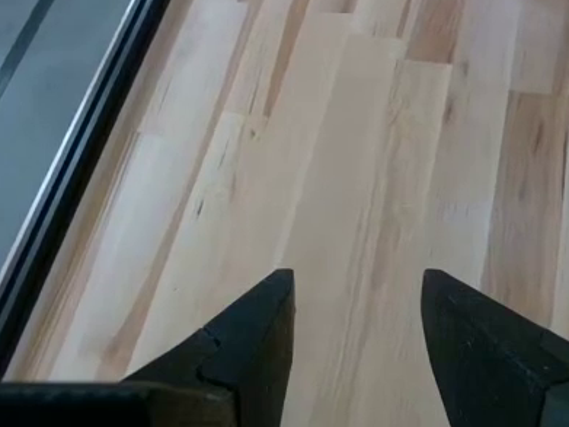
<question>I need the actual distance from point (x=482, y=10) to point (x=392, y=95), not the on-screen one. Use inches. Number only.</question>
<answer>4.2</answer>
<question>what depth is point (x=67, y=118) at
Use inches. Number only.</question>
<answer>64.0</answer>
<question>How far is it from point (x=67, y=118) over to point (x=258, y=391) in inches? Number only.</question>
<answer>68.9</answer>
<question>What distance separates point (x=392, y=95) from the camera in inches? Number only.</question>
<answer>14.3</answer>
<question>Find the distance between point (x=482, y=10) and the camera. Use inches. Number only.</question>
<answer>14.5</answer>
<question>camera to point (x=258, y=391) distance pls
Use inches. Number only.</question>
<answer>2.6</answer>
